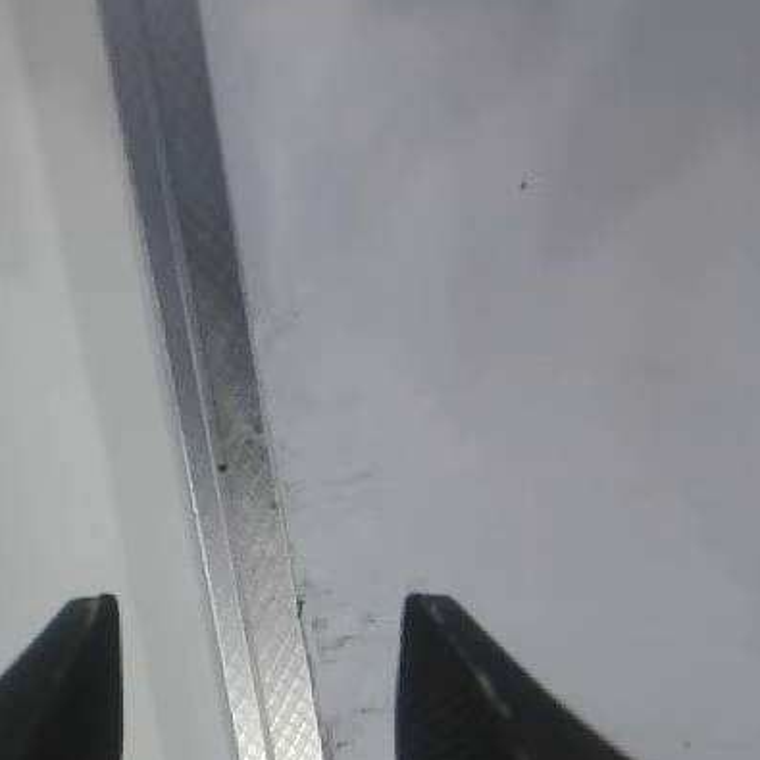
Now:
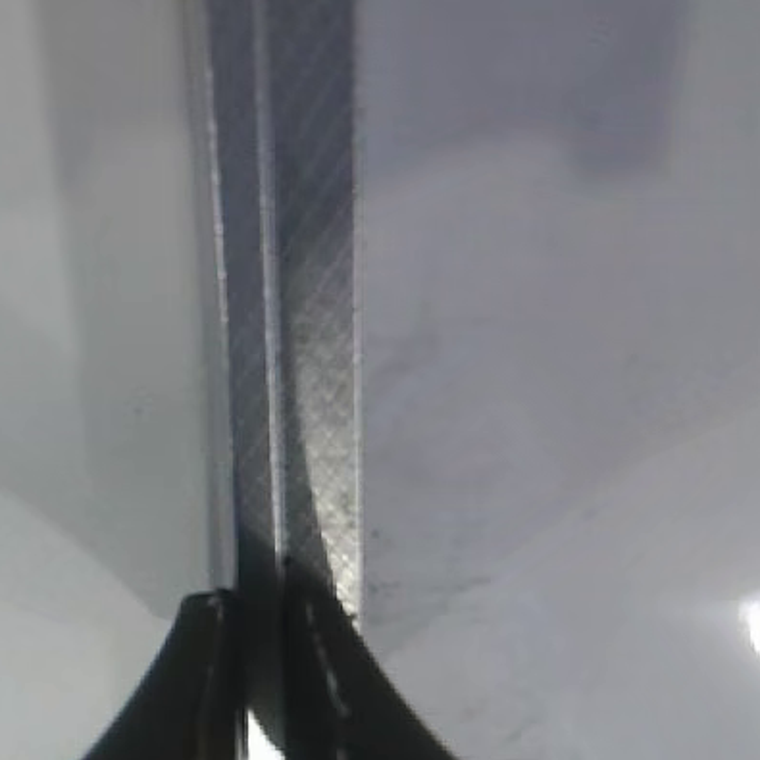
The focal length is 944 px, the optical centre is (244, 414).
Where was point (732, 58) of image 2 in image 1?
[477, 118]
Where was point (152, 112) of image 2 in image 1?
[110, 191]
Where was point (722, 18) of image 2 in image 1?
[463, 94]
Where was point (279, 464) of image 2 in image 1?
[214, 409]
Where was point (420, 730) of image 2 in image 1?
on the gripper
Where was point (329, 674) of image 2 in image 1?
on the gripper
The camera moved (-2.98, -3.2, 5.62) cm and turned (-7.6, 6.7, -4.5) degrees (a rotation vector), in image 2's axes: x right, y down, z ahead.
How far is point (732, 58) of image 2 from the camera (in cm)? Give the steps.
In image 1: (477, 118)
Lens distortion: small
With the camera's turn undone = (477, 118) rotated by (7.6, -6.7, 4.5) degrees = (399, -1)
Disparity in x = 399 - 732 = -333 px
Pixels from centre = 399 - 244 = 155 px
Depth = (focal length * move right - pixels from centre * move ahead) / disparity = (944 * (-2.98) - 155 * 5.62) / (-333) = (-2813.12 - 871.1) / (-333) = -3684.22 / (-333) = 11.1 cm
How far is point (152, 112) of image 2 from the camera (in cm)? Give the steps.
In image 1: (110, 191)
Lens distortion: small
With the camera's turn undone = (110, 191) rotated by (7.6, -6.7, 4.5) degrees = (11, 31)
Disparity in x = 11 - 152 = -141 px
Pixels from centre = 11 - 244 = -233 px
Depth = (focal length * move right - pixels from centre * move ahead) / disparity = (944 * (-2.98) - (-233) * 5.62) / (-141) = (-2813.12 - (-1309.46)) / (-141) = -1503.66 / (-141) = 10.7 cm
